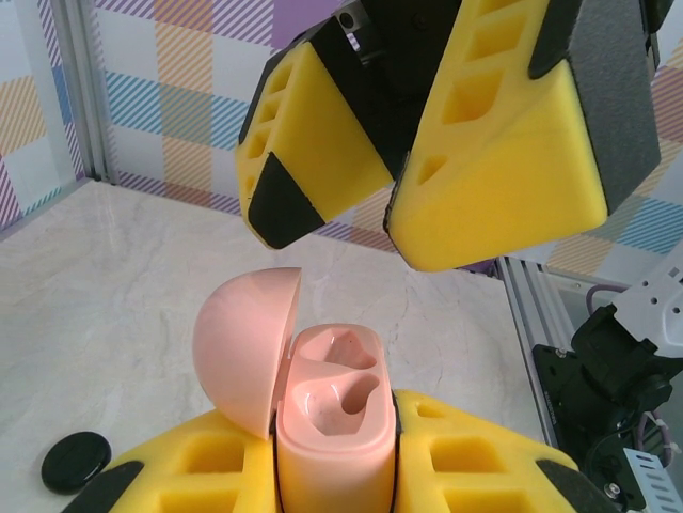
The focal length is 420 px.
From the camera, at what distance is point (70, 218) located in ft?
1.999

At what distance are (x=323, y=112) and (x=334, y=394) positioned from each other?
90mm

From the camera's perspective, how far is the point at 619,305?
0.403 metres

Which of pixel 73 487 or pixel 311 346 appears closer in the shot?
pixel 311 346

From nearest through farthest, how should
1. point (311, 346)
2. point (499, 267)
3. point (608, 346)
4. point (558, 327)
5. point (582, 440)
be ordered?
point (311, 346)
point (608, 346)
point (582, 440)
point (558, 327)
point (499, 267)

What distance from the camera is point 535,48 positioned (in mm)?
67

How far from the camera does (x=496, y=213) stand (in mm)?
75

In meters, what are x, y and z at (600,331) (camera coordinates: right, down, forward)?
(0.267, 0.074, 0.418)

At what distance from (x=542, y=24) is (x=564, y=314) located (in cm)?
66.3

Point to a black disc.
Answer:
[75,461]

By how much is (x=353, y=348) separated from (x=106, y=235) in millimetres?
600

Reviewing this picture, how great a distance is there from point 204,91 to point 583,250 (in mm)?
685

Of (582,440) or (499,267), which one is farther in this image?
(499,267)

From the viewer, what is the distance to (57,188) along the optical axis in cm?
67.9

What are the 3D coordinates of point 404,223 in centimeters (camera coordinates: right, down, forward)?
(1.3, -0.6, 7.6)

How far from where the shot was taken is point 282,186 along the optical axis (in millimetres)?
122

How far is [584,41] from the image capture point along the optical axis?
64 millimetres

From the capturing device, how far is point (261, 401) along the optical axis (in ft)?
0.213
